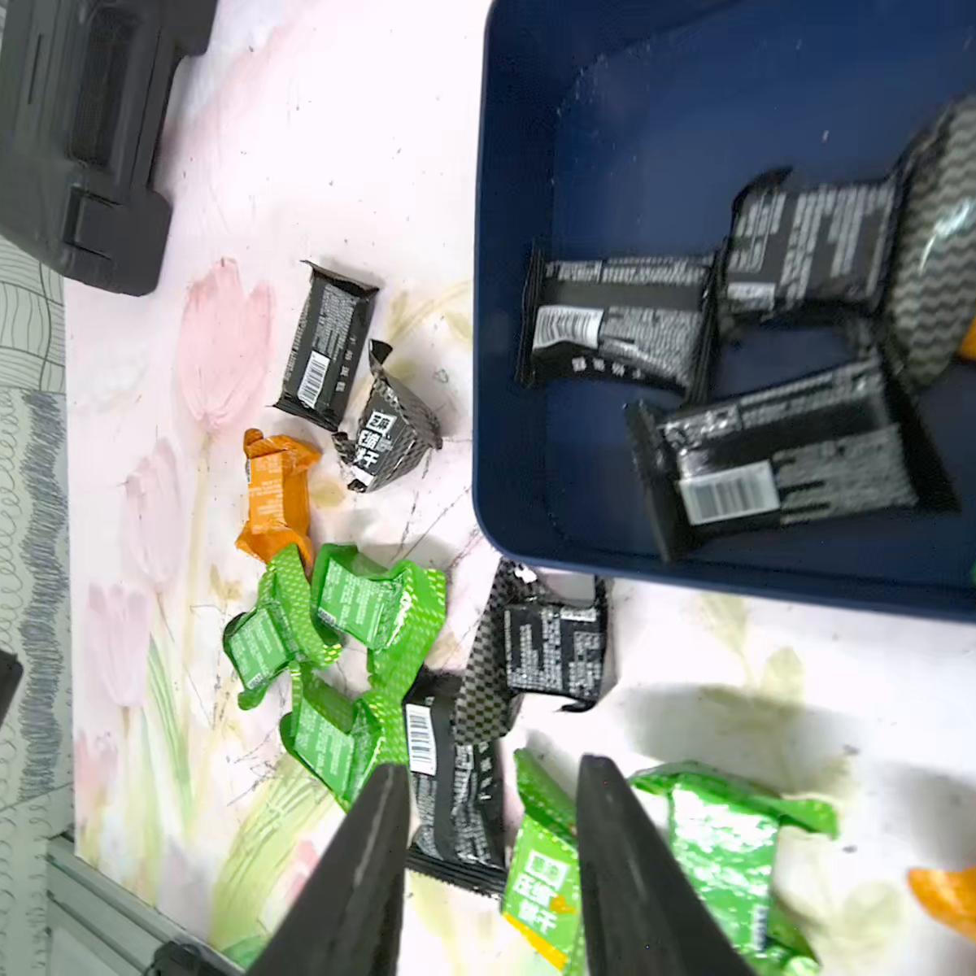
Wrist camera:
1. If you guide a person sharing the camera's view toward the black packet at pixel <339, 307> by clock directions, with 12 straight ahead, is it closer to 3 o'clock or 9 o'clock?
9 o'clock
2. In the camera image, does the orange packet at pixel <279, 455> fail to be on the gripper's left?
no
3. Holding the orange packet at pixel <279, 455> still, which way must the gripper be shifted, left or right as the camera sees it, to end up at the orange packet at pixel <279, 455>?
left
